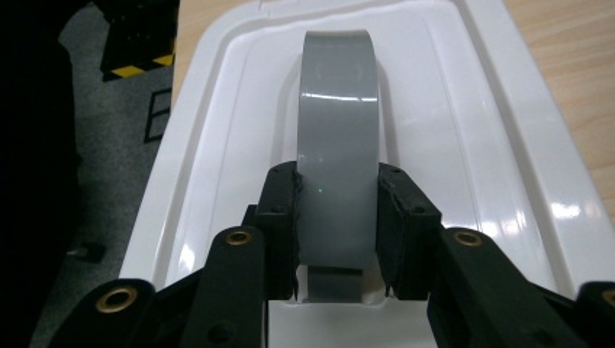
Operator: Where in the image do you see a white plastic lid, and how far from the camera (in mm)?
Robot: <464, 145>, 145 millimeters
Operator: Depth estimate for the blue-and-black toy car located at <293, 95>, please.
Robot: I can't answer that: there isn't a blue-and-black toy car in the photo.
Operator: How far away from the viewer does point <197, 171> sit?
Robot: Approximately 170 millimeters.
Operator: Looking at this photo, what's the depth of point <295, 177>?
Robot: Approximately 98 millimeters.
